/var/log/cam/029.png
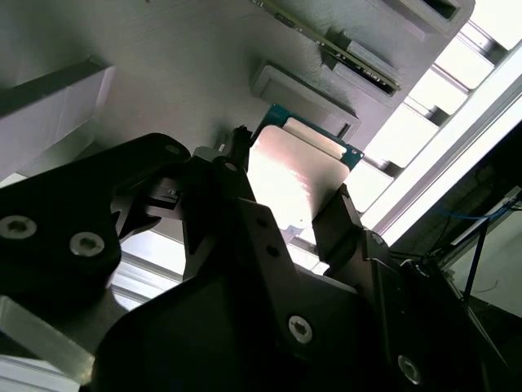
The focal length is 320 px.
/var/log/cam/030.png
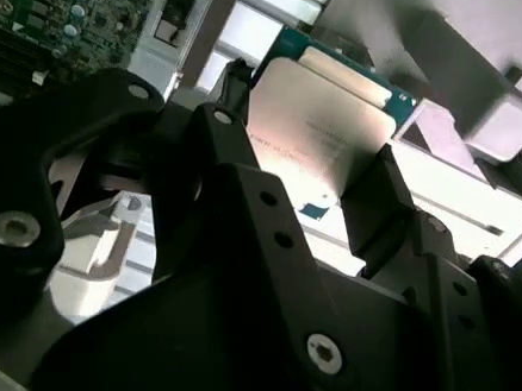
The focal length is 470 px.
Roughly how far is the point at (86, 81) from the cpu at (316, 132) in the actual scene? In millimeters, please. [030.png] 70 mm
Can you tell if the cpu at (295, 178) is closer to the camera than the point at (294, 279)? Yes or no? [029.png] no
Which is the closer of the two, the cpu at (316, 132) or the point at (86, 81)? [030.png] the point at (86, 81)
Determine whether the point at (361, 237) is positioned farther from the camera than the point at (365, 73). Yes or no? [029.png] no
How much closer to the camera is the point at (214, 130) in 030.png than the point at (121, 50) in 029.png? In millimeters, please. 56 mm
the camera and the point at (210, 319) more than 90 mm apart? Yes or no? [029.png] no
